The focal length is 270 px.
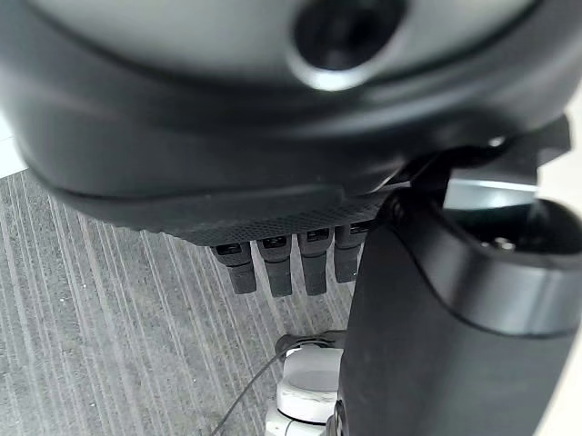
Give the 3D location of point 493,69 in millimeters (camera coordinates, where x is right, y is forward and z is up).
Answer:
(30, 44, 25)

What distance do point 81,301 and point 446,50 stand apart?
626 millimetres

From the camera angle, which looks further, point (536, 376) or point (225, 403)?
point (225, 403)

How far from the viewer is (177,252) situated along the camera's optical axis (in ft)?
1.665

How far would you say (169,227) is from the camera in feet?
0.225

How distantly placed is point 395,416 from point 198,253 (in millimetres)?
492

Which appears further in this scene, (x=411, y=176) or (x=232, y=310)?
(x=232, y=310)

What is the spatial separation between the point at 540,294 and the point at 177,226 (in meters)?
0.073

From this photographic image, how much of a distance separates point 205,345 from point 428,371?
498 millimetres

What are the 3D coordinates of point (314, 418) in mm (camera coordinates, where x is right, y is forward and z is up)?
(9, 252, -173)

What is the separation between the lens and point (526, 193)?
48 mm

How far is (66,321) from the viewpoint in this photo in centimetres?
47.7

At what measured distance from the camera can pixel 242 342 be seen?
47.7 centimetres

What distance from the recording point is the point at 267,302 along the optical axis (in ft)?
1.611

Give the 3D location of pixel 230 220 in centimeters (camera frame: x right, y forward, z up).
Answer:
(-1.9, 7.0, 0.2)

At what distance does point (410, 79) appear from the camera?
0.046m

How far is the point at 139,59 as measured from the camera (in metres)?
0.044

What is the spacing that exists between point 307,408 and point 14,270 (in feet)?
1.893

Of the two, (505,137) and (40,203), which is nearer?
(505,137)

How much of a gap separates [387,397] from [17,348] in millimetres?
668

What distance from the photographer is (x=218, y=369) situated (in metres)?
0.469
